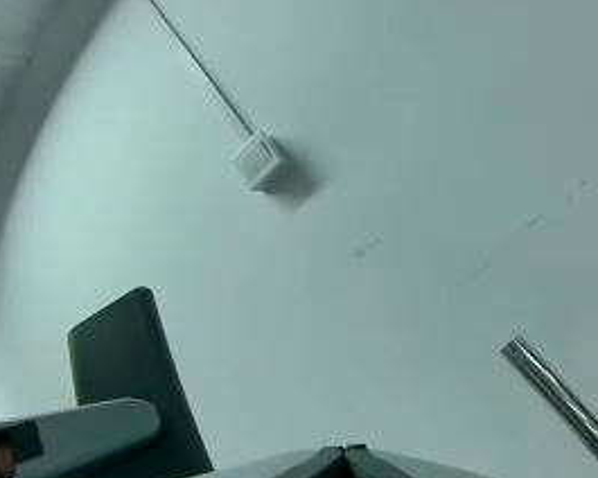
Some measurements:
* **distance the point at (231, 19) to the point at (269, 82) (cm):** 22.1
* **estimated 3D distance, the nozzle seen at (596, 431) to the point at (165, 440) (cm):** 41.0
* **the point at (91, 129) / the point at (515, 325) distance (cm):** 125.2
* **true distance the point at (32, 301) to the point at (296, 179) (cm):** 128.6
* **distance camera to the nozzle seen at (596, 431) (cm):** 24.7
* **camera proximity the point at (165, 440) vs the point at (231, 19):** point at (165, 440)
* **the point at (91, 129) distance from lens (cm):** 100.5
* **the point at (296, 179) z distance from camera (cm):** 69.1
